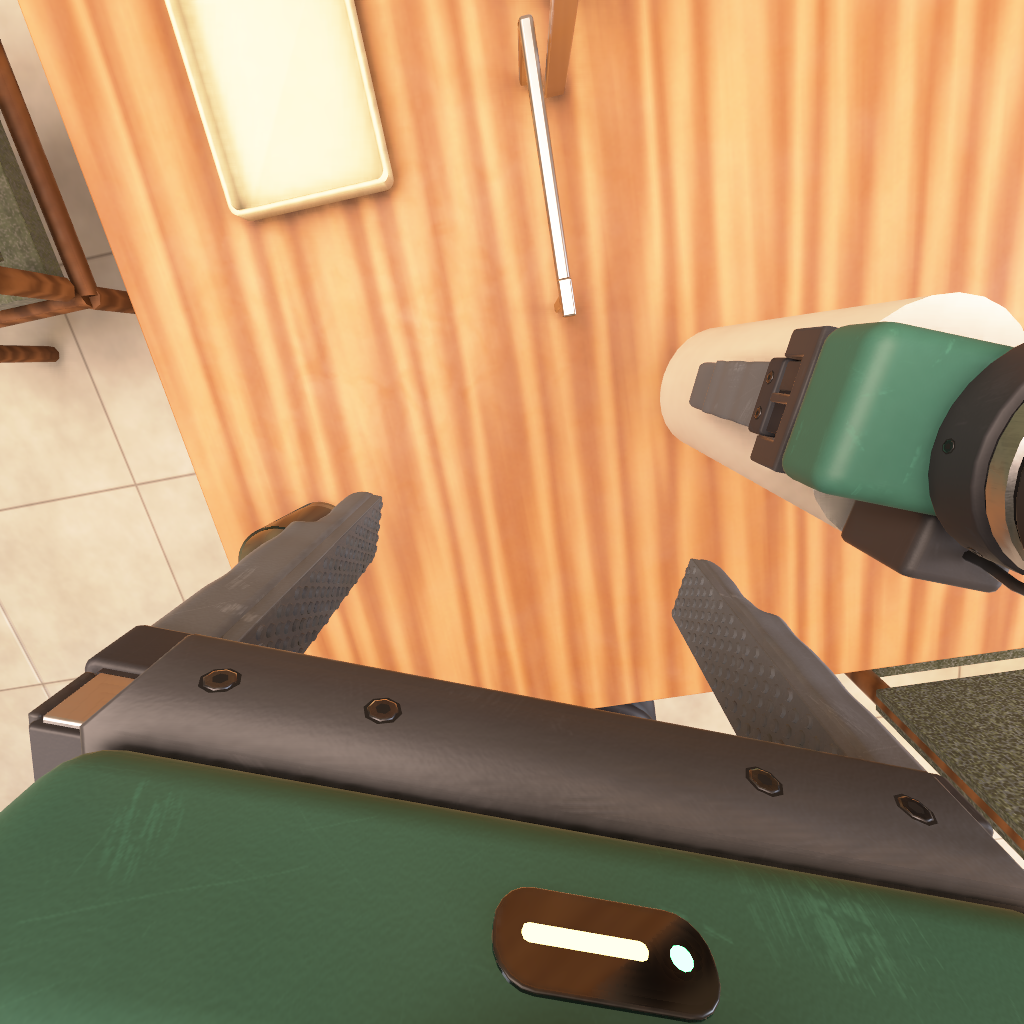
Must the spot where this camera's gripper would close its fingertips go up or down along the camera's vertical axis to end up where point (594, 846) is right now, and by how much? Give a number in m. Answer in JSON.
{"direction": "down", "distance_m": 0.018}

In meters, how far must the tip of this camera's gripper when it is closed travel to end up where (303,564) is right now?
0.085

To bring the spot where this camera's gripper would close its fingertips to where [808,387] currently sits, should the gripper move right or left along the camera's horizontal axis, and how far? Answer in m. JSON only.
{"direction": "right", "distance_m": 0.084}

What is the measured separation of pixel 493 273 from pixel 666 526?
277mm

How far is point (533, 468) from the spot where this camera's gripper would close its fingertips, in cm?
29.8

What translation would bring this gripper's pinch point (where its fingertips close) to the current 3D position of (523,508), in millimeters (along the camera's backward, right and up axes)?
(-304, 4, 20)

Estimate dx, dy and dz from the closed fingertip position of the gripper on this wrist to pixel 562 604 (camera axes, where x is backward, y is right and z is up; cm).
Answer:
(-33.3, 4.4, -7.7)

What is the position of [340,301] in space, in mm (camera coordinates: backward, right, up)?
(-439, -147, 181)

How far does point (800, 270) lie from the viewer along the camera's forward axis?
42.3cm

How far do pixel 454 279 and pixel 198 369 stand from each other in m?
0.244

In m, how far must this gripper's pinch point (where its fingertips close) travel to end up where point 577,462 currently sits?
0.301

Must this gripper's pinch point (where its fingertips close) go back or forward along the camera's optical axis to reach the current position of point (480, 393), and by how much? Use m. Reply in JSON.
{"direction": "forward", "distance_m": 0.273}

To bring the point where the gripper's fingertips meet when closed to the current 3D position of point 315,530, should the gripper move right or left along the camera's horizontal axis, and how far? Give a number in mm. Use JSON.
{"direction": "left", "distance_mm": 60}

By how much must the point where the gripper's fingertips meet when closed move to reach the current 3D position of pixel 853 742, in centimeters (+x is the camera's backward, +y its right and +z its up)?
(8.8, 5.8, -2.7)

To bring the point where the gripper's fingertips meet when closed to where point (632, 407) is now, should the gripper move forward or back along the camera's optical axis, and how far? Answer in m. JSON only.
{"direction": "forward", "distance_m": 0.274}

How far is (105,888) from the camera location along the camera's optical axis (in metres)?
0.040

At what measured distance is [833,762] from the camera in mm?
73

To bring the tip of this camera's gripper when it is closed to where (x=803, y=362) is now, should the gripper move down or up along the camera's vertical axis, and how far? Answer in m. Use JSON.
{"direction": "up", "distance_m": 0.064}

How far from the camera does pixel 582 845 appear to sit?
52mm

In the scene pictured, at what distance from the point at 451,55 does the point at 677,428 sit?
32.9 cm
